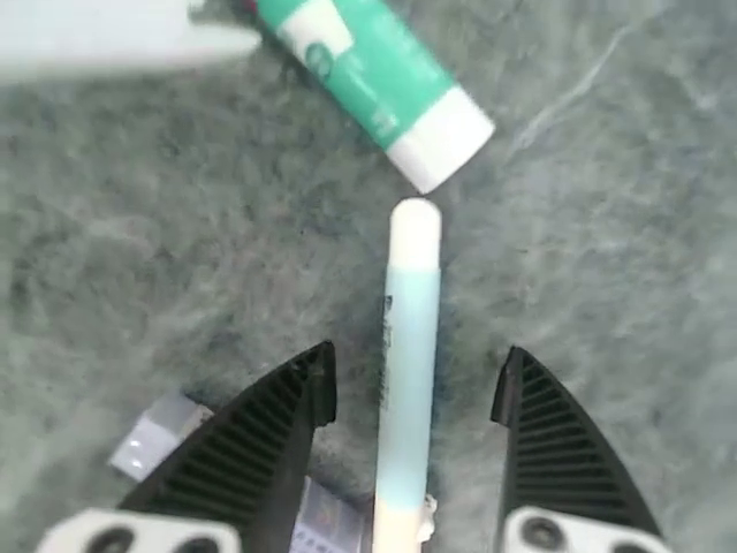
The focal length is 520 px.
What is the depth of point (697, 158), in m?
0.12
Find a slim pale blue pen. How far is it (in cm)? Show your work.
Position in the image: (410, 335)
Edges: (382, 374), (433, 377)
Apparent size = sqrt((433 - 382)^2 + (377 - 374)^2) = 51 px
Actual size ≈ 1.2 cm
Depth = focal length * actual size / apparent size = 520 * 1.2 / 51 = 12.2 cm
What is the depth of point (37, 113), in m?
0.12
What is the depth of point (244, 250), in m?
0.12
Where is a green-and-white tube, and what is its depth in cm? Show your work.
Position in the image: (369, 69)
Edges: (338, 102), (412, 34)
Apparent size = sqrt((412 - 338)^2 + (102 - 34)^2) = 100 px
Actual size ≈ 2.0 cm
Depth = focal length * actual size / apparent size = 520 * 2.0 / 100 = 10.4 cm
